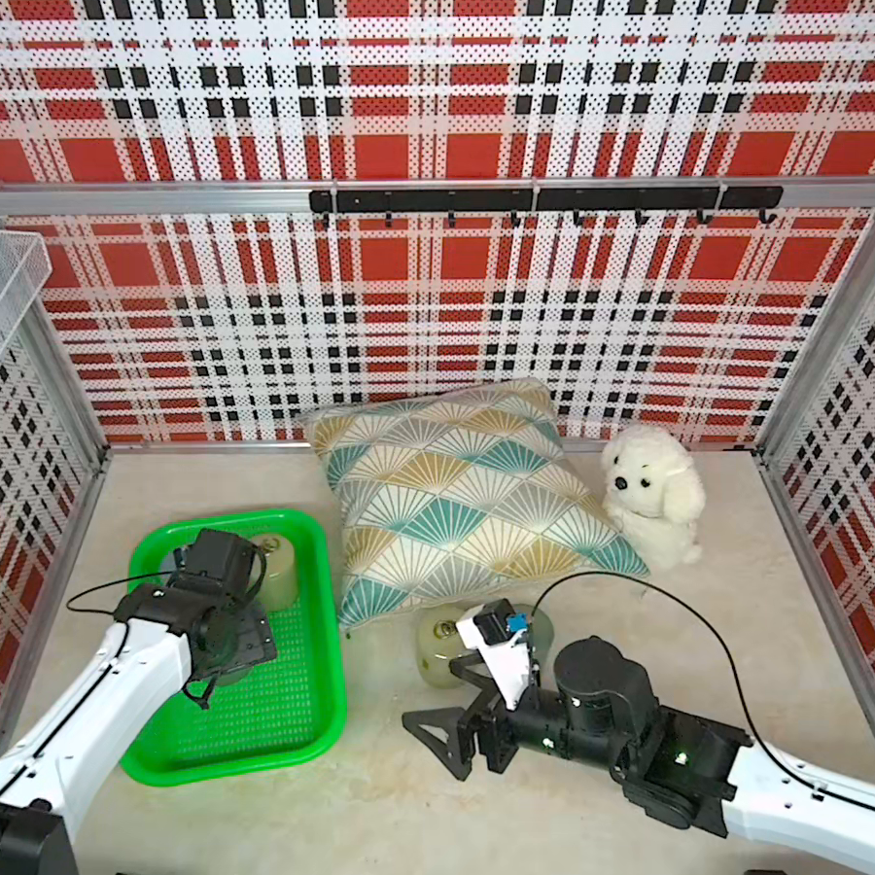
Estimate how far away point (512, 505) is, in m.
0.954
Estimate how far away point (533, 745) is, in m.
0.639
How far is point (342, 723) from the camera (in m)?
0.843
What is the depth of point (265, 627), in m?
0.804
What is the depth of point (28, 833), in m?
0.411
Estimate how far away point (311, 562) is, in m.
0.997
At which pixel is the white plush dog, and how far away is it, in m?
(653, 487), 0.937 m
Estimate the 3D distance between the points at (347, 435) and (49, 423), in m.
0.504
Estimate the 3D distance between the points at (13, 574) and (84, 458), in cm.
27.9
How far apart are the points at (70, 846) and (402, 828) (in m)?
0.494
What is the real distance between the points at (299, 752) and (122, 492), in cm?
60.5
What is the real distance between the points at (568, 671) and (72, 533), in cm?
92.3
